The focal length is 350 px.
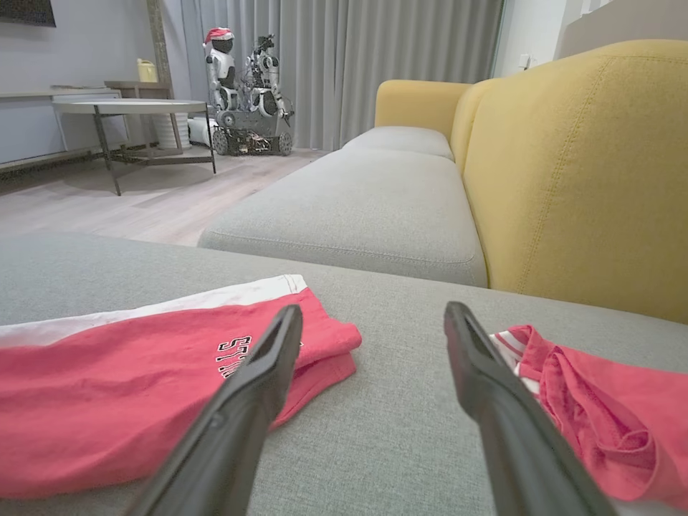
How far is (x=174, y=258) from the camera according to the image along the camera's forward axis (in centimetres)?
47.9

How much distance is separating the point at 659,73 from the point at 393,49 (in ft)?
11.34

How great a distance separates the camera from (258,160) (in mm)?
3170

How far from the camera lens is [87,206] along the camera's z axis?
1.86 m

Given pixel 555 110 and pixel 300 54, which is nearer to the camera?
pixel 555 110

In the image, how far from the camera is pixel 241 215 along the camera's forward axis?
2.372 feet

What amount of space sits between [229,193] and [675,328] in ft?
7.04

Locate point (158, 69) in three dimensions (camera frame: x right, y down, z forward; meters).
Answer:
(-1.577, -1.602, 3.197)

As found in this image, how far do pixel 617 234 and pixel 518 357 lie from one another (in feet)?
1.04

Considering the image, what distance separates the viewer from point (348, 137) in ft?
12.39

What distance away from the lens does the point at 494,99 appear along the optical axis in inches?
40.87

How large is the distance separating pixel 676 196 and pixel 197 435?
586 millimetres

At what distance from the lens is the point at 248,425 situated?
7.1cm

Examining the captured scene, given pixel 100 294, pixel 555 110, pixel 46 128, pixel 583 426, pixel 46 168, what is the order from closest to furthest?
pixel 583 426, pixel 100 294, pixel 555 110, pixel 46 128, pixel 46 168

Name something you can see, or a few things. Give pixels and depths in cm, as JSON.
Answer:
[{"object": "shorts", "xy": [89, 401], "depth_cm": 21.8}]

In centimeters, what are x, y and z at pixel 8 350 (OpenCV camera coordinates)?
(-22.3, 6.2, 23.7)

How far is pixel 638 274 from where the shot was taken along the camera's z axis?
1.537 ft

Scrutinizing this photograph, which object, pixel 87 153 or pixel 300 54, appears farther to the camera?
pixel 300 54
